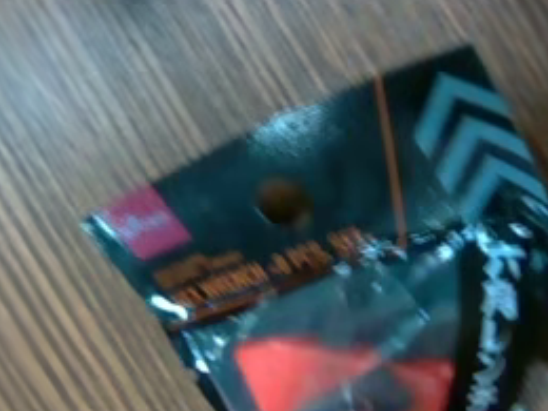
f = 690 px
Which one is deeper in the image, the spot at pixel (x=207, y=1) or the spot at pixel (x=447, y=114)?
The spot at pixel (x=207, y=1)

Give the depth of the spot at pixel (x=323, y=53) relative to the camera. Give it in cm. No need to be exact.
~12 cm

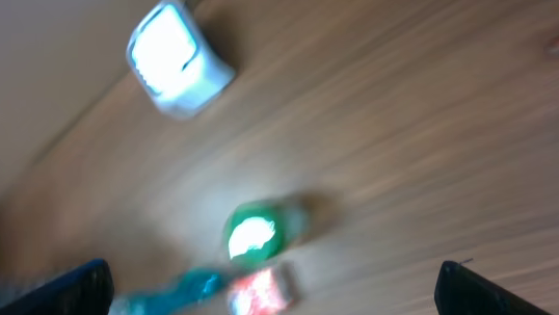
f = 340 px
Which one is deeper in the image, the spot at pixel (x=507, y=282) or the spot at pixel (x=358, y=132)?
The spot at pixel (x=358, y=132)

Give the depth of the spot at pixel (x=278, y=28) relative to the camera. Give it in cm. No need to be exact.
~46 cm

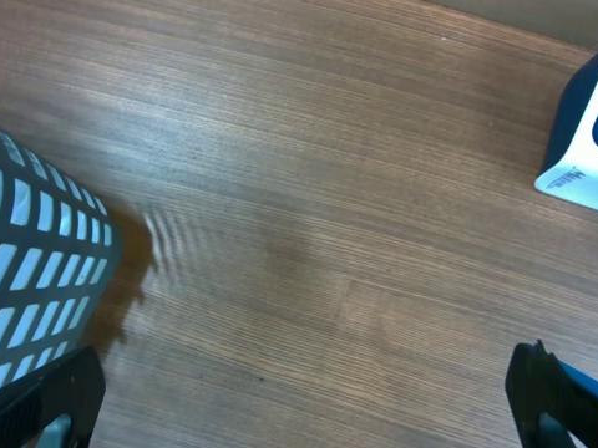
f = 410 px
Give the depth of the spot at pixel (x=562, y=290) relative to the camera. Give it in cm. No need to be exact.
~35 cm

